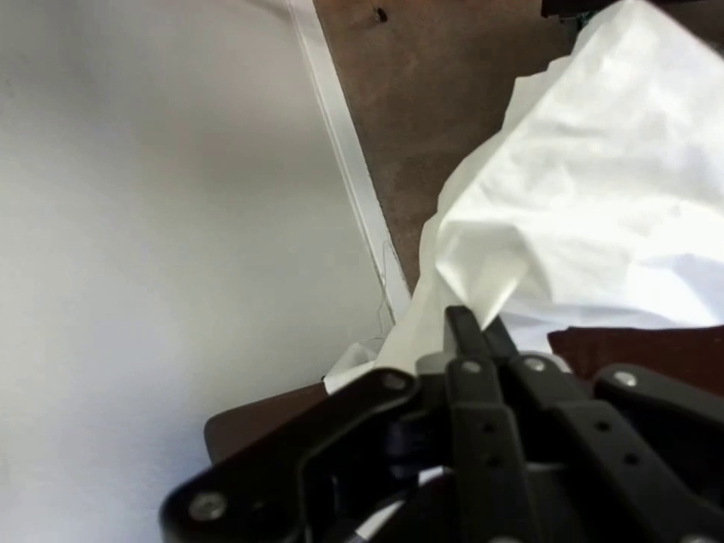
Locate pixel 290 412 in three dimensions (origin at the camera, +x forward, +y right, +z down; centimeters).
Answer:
(55.8, -7.2, 14.3)

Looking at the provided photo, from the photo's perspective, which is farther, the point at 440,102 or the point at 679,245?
the point at 440,102

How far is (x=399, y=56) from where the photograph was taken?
1338 mm

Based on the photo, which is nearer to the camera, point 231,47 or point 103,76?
point 103,76

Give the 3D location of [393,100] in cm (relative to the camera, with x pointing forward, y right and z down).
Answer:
(136.9, 7.8, -42.3)

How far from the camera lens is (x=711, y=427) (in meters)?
0.10

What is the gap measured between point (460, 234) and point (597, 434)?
0.247 feet

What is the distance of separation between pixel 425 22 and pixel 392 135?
0.879 ft

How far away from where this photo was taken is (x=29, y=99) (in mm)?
904

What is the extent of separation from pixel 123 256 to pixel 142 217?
0.09 meters

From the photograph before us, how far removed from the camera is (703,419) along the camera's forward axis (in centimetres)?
10.4

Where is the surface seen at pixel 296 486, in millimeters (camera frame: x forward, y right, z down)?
(91, -11, 35)

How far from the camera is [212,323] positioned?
39.82 inches

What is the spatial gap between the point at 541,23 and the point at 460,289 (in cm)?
111.0

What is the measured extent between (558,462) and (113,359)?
87.9 centimetres

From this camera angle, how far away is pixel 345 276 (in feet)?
4.33

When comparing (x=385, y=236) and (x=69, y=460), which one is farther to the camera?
(x=385, y=236)

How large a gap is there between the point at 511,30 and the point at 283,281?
70.4cm

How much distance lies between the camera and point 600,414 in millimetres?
100

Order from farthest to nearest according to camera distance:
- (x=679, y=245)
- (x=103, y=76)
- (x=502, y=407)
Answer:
(x=103, y=76) → (x=679, y=245) → (x=502, y=407)

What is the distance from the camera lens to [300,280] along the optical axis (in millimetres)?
1205

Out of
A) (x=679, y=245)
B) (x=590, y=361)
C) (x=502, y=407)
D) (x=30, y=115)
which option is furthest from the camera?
(x=30, y=115)

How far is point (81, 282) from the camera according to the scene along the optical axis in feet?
2.85
